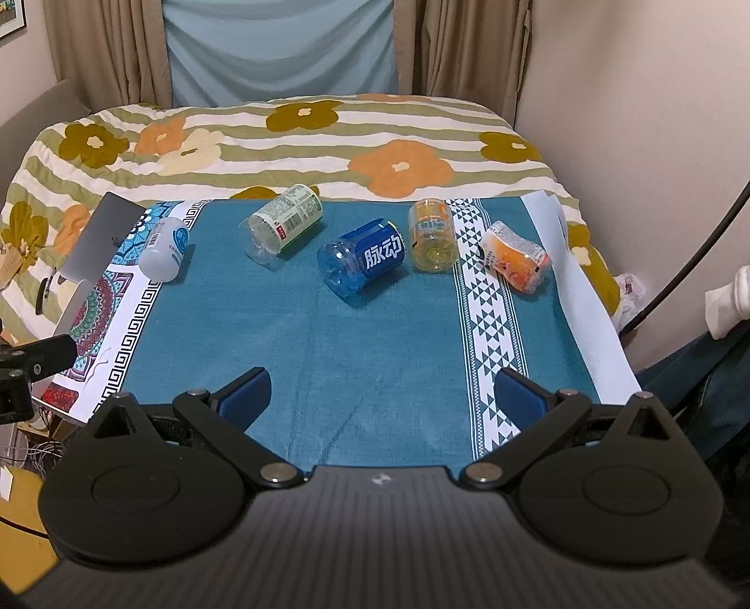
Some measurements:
If I tell someone standing where the camera is to look right of the orange cup at (x=514, y=256) to find the green-label cup at (x=286, y=224), is that correct advice?
Options: yes | no
no

Would the white cup at (x=162, y=251) be in the half of this photo touching the neighbouring image if the neighbour went on the left?
Options: yes | no
yes

Imagine showing someone this image flipped left-to-right; which object would they see farther right, the orange cup at (x=514, y=256) or the green-label cup at (x=286, y=224)?
Options: the orange cup | the green-label cup
the green-label cup

If the yellow cup at (x=431, y=235) were moved slightly leftward in the frame, would it get farther from the white cup at (x=162, y=251) in the image?
Options: no | yes
no

